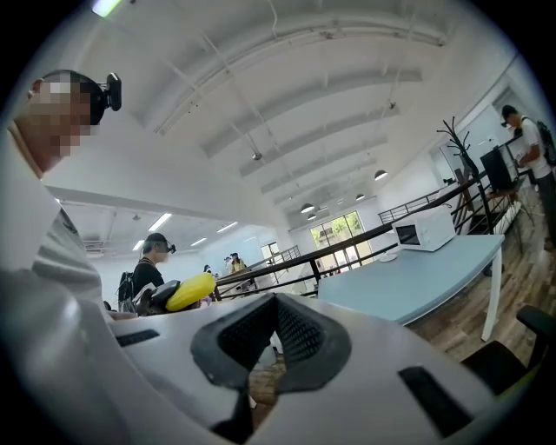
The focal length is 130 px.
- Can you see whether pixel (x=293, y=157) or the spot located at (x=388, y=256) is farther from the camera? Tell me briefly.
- I think pixel (x=293, y=157).
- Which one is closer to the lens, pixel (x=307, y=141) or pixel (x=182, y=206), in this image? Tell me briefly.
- Closer: pixel (x=182, y=206)
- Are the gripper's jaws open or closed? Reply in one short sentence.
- The gripper is open.
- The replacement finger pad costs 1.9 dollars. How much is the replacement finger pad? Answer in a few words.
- 1.9 dollars
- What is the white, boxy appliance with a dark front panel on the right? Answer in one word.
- Microwave
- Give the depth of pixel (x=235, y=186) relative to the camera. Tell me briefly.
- It's about 3.46 metres away.
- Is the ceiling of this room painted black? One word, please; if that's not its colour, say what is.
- White
